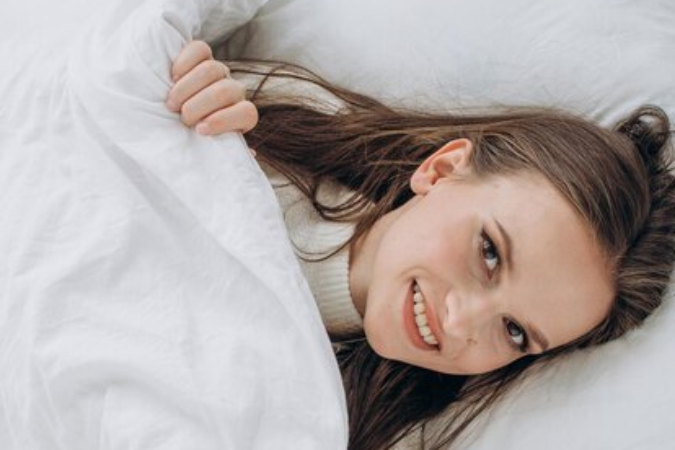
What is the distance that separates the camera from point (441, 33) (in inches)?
41.7

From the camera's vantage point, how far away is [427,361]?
35.3 inches

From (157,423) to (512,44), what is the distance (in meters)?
0.55

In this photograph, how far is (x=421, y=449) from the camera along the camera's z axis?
3.15ft

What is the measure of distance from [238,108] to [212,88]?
0.10 ft

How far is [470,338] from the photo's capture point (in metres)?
0.87

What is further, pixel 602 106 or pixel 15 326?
pixel 602 106

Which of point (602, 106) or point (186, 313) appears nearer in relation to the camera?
point (186, 313)

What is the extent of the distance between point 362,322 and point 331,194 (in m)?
0.16

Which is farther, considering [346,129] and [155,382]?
[346,129]

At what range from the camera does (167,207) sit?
0.92 m

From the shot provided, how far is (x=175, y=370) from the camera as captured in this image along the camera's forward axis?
0.81 meters

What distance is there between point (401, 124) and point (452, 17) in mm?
130

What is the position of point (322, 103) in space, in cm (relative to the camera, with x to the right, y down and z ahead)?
(-2, -13, 107)

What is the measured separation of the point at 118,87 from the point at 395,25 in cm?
32

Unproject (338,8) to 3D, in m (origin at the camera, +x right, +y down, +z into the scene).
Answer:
(0.00, -0.24, 1.09)

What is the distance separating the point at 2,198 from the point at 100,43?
183 millimetres

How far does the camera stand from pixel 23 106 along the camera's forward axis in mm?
982

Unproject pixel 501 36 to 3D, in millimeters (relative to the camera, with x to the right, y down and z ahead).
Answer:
(176, -202, 1051)

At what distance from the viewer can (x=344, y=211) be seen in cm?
104

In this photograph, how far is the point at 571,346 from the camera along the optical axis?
0.94m
